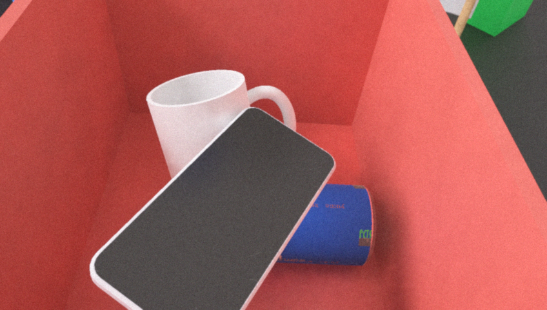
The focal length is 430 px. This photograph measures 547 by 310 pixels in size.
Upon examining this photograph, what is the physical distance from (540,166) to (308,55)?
5.374ft

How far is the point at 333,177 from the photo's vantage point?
48.8 cm

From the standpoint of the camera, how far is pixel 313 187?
280mm

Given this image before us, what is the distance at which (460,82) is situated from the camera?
270 millimetres

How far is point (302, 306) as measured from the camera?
0.382 metres

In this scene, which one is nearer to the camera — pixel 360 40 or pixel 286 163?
pixel 286 163

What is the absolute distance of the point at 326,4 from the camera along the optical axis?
0.426 m

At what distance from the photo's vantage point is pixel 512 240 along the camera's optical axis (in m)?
0.209

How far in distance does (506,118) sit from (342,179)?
173.0 cm

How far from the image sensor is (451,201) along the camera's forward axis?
10.77 inches

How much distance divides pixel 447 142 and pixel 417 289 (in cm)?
11.4

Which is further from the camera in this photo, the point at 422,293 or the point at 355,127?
the point at 355,127

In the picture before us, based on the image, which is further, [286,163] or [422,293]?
[422,293]

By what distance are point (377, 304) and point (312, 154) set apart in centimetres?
17.8

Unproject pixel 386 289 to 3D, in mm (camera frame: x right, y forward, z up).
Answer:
(102, 385, -120)

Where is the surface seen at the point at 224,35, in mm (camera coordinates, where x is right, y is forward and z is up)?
(-51, 452, 126)

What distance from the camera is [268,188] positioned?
26.9cm
